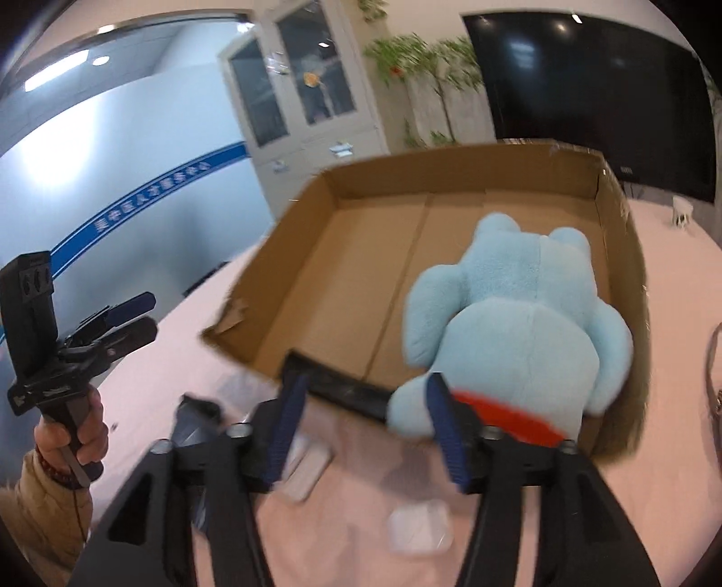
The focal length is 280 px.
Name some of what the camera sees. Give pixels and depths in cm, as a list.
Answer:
- white case (422, 526): 16.4 cm
- light blue plush toy (519, 325): 14.8 cm
- open cardboard box (375, 271): 37.1 cm

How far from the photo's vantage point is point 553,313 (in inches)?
5.70

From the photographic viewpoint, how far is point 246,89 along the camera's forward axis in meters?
1.09

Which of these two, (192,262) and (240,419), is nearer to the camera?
(240,419)

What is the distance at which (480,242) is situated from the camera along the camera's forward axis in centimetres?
20.9

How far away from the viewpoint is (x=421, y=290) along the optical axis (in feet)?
0.69

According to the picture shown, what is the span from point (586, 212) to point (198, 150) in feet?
5.72

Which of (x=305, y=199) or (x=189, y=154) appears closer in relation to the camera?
(x=305, y=199)

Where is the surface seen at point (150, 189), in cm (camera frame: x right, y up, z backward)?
(-106.0, 59.3, -101.7)

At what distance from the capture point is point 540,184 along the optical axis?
0.979 feet

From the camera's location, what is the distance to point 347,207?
1.616 feet

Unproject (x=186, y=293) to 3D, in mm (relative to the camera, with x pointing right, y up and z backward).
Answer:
(-1135, 87, -1560)

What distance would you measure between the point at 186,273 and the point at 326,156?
1.12 meters

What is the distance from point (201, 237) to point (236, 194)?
35.8cm

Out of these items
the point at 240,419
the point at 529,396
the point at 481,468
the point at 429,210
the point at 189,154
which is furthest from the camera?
the point at 189,154

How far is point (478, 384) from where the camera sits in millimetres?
141

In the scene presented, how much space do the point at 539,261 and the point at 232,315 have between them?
35.9cm

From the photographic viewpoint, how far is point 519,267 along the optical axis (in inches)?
6.75
